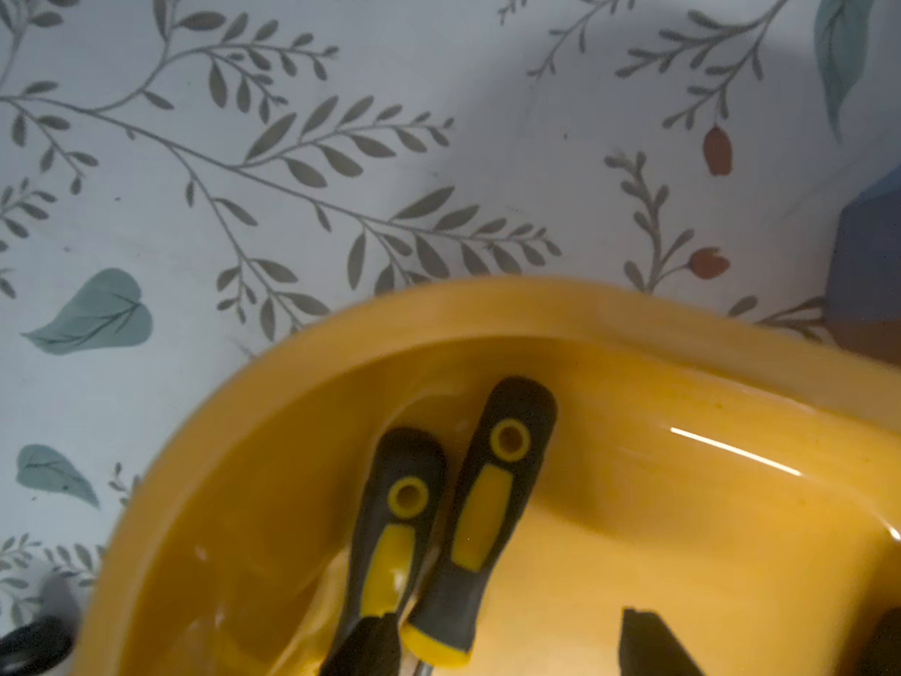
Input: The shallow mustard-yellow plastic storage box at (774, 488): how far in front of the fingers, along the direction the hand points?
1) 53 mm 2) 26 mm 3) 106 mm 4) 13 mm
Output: 2
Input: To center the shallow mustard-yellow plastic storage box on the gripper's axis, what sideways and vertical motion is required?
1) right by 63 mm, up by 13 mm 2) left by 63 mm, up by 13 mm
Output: 1
